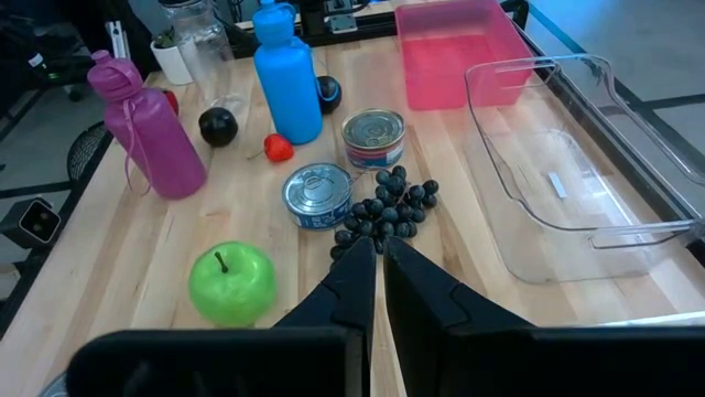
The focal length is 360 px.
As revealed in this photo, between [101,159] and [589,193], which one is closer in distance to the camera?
[589,193]

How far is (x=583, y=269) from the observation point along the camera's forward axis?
360 mm

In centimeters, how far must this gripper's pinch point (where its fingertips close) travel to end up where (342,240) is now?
27.8

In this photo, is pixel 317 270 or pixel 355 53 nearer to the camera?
pixel 317 270

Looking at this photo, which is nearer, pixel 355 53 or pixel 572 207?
pixel 572 207

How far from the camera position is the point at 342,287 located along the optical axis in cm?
7.3

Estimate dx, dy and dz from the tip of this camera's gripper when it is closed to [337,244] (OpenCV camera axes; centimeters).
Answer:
(-2.4, 3.3, 28.0)

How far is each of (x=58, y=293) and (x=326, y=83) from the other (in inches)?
17.26

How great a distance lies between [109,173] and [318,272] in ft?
1.250

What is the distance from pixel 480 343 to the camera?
4.8 centimetres

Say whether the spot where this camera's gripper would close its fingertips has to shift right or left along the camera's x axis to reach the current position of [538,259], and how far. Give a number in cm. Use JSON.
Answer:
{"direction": "right", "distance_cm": 18.7}

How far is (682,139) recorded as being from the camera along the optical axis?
165.3cm

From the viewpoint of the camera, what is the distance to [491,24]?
2.168 feet

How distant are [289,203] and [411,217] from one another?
0.467 feet

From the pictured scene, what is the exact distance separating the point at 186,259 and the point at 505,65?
18.44 inches

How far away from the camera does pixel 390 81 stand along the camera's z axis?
63.0 cm

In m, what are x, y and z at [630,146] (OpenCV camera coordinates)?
(0.347, -0.062, 0.439)

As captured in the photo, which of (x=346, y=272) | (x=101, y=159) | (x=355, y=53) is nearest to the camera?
(x=346, y=272)

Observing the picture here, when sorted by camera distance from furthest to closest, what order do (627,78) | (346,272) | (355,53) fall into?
(627,78), (355,53), (346,272)

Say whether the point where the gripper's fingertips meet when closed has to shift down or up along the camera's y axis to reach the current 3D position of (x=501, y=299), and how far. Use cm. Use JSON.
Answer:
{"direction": "down", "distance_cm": 8.3}

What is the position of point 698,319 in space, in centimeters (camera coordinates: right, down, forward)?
(31.0, 10.9, 31.7)

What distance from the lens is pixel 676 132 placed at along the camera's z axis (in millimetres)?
1684

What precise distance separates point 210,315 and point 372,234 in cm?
17.4

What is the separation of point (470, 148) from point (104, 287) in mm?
488

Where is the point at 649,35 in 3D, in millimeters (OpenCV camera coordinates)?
(1917, -1024, 2273)

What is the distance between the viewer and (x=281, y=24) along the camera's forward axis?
1.381 feet

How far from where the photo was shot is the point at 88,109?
95.54 inches
